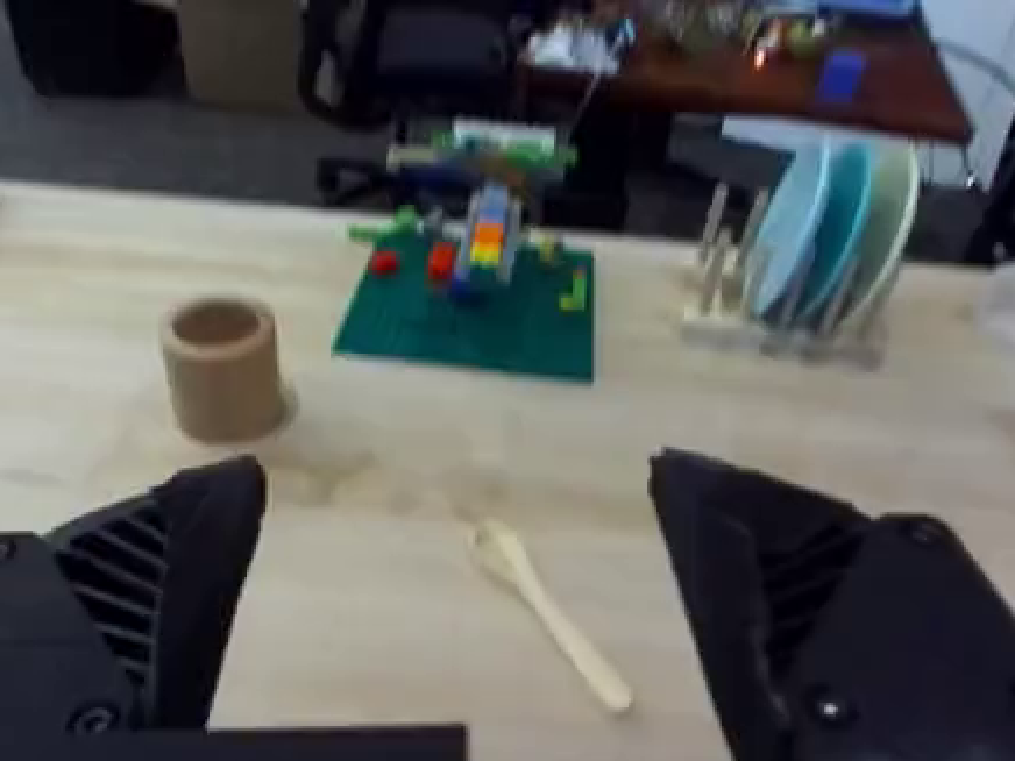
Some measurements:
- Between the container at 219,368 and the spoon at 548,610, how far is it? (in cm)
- 19.8 cm
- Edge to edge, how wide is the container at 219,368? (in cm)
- 5.6 cm
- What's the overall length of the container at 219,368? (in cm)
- 8.0 cm
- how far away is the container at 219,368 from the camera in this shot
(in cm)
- 42.3 cm
